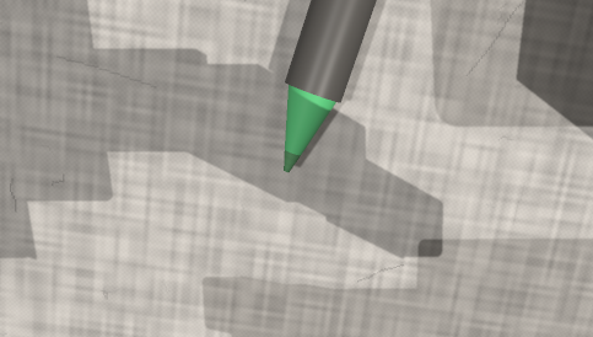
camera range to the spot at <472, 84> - 16.4 cm
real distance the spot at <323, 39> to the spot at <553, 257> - 9.8 cm
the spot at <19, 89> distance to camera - 17.6 cm
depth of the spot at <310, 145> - 17.1 cm
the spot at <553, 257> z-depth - 17.0 cm
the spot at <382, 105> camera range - 16.7 cm
